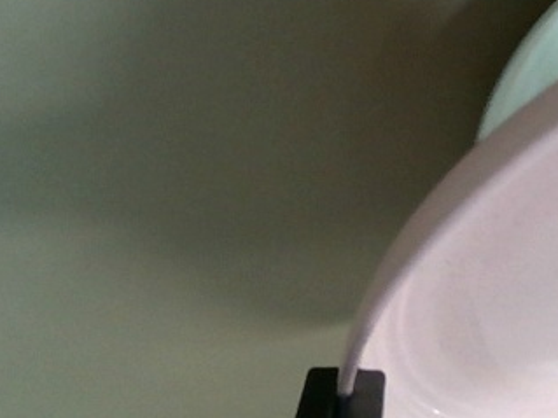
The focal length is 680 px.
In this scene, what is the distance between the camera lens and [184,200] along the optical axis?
0.902 ft

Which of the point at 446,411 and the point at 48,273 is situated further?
the point at 48,273

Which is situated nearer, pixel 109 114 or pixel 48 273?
pixel 109 114

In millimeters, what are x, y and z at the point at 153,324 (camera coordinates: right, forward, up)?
(-53, 309, -50)

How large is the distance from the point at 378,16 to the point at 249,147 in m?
0.070

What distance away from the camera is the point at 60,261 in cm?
28.3

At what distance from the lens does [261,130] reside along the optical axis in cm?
26.1

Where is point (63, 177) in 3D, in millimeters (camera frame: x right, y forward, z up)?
(-77, 262, 12)

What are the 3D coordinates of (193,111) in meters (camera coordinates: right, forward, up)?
(-0.030, 0.253, 0.036)

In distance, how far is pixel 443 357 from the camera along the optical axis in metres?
0.175

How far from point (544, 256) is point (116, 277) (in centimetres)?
18.8

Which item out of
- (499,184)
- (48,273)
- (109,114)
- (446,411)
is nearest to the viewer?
(499,184)

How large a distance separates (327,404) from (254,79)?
0.138 metres

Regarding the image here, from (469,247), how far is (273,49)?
0.123 meters

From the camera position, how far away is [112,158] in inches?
10.23

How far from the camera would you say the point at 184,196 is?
274mm

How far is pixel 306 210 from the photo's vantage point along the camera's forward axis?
0.936 feet

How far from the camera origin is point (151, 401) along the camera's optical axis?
336 mm

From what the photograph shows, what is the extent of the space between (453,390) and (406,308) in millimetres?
43

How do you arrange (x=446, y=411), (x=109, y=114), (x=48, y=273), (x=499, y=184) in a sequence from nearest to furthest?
(x=499, y=184), (x=446, y=411), (x=109, y=114), (x=48, y=273)

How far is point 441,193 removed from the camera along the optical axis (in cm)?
13.3

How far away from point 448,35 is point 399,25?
0.020 metres

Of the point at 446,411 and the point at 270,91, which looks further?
the point at 270,91
